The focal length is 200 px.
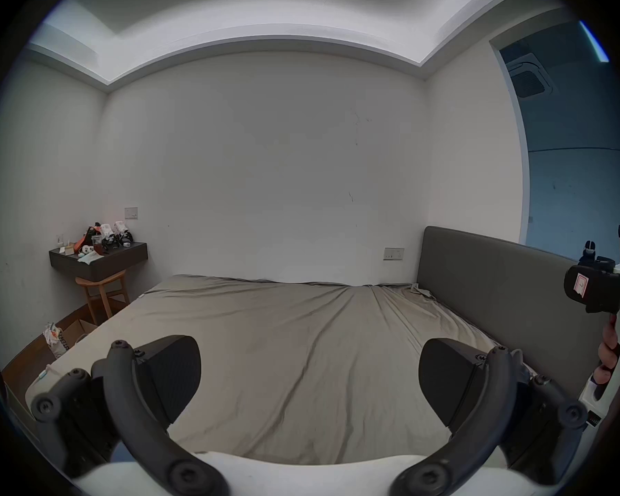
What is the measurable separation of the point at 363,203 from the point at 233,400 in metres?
1.329

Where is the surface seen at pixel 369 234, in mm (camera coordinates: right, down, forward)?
(436, -100, 1387)

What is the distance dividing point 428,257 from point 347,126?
45.04 inches

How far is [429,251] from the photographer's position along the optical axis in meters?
1.313

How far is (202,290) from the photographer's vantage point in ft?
3.676

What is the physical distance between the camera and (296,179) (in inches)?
49.88

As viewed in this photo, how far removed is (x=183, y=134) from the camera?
111.1 centimetres

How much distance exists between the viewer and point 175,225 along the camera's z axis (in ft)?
4.109

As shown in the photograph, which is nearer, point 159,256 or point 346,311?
point 346,311

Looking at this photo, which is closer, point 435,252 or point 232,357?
point 232,357

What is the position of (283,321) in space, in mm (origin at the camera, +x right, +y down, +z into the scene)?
(-128, 359, 907)

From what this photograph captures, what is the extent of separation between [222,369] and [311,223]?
1029 millimetres

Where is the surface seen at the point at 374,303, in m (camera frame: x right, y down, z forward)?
(0.403, 0.350, 1.149)

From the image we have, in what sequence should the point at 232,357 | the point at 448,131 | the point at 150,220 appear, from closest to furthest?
the point at 232,357, the point at 448,131, the point at 150,220

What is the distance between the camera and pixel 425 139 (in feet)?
4.129

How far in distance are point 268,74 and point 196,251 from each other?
1.451m

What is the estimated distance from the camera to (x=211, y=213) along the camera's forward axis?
1.264 metres

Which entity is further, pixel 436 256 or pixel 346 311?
pixel 436 256

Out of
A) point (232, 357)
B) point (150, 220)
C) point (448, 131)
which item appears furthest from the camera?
point (150, 220)

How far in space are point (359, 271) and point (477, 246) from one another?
84.4 cm

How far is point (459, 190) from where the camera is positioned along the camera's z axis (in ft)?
3.372

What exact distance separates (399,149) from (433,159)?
0.316 meters

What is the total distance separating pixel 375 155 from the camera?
126.8 centimetres
